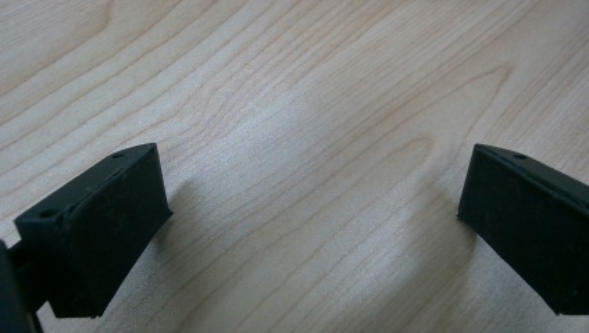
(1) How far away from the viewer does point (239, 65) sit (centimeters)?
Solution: 12.0 cm.
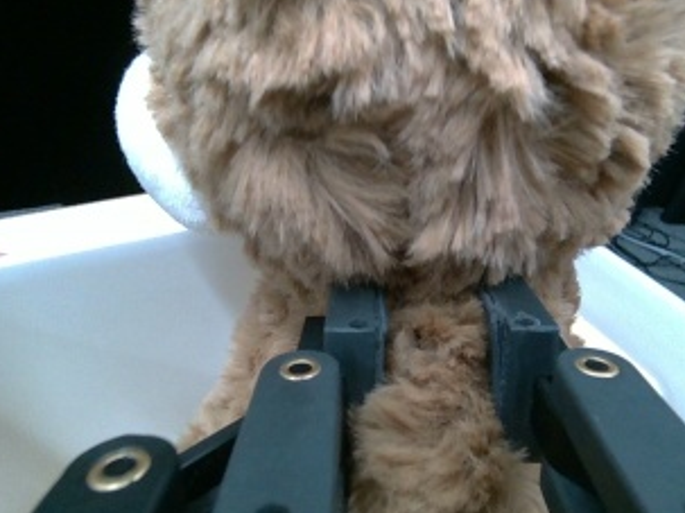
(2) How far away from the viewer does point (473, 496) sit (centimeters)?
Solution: 7.2 cm.
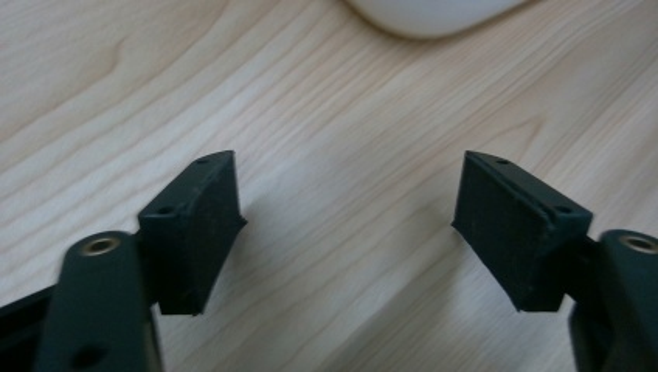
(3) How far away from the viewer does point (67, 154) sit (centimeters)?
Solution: 11.8 cm.
